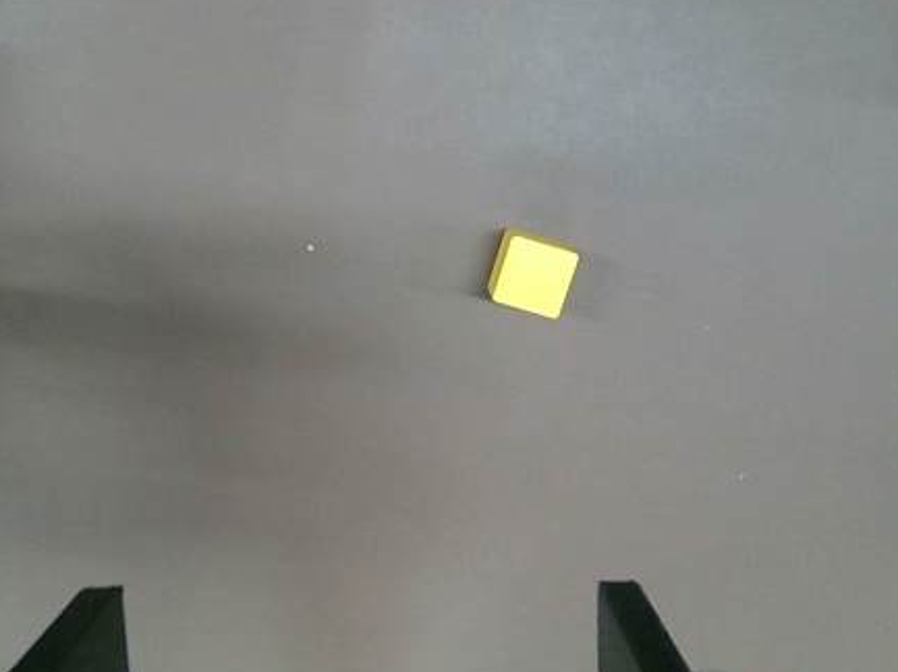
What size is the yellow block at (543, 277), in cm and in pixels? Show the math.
True size ~ 5.4 cm
Edges: (496, 263), (570, 286)
Apparent size = sqrt((570 - 496)**2 + (286 - 263)**2) = 77 px
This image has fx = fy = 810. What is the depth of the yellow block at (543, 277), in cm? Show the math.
Distance from the camera = focal length * true size / apparent size = 810 * 5.4 / 77 = 56.8 cm
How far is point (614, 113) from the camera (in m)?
0.589
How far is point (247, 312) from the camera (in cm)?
62.8
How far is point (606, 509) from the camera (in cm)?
65.8
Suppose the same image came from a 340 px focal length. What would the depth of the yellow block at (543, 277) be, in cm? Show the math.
Distance from the camera = focal length * true size / apparent size = 340 * 5.4 / 77 = 23.8 cm
